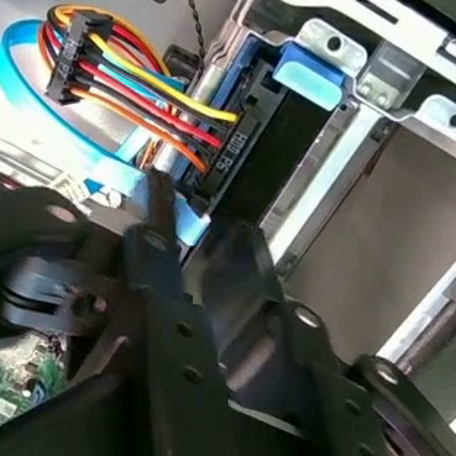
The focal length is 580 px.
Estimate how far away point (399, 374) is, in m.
0.119
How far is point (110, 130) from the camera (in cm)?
30.3
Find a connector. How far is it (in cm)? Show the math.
Position in the image: (88, 24)
Edge pixels: (61, 104), (96, 13)
Apparent size = sqrt((96 - 61)^2 + (104 - 13)^2) = 97 px
Physical size: about 2.5 cm
Depth = focal length * physical size / apparent size = 580 * 2.5 / 97 = 14.9 cm
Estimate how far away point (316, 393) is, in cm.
9.5
